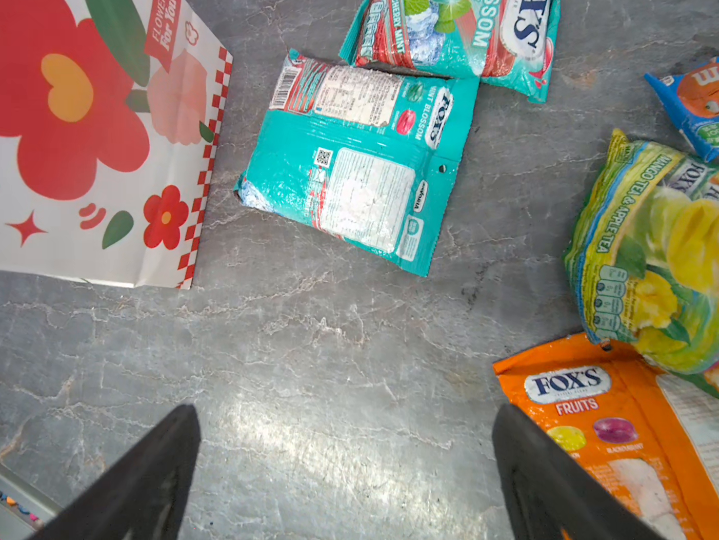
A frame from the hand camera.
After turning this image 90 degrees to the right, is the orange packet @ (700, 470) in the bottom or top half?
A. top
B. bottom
B
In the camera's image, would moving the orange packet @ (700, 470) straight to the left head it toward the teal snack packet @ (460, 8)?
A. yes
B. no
A
